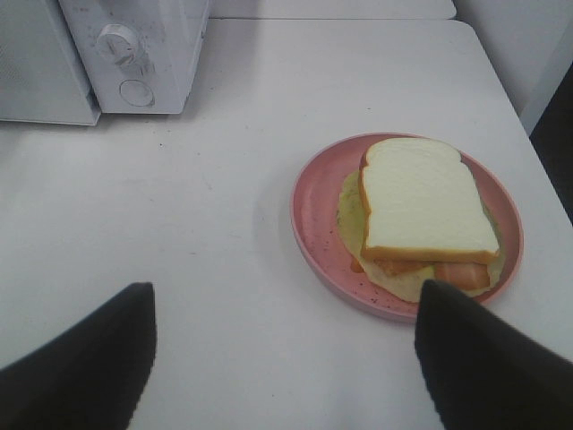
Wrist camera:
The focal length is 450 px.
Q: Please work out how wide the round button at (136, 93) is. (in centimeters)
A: 3.5cm
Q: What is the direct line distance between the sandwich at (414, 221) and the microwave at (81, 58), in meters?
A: 0.377m
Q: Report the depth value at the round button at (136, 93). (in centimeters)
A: 49.7cm
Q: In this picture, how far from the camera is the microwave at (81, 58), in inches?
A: 18.7in
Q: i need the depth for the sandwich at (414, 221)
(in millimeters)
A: 376mm
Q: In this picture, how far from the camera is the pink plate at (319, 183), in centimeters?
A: 45.4cm
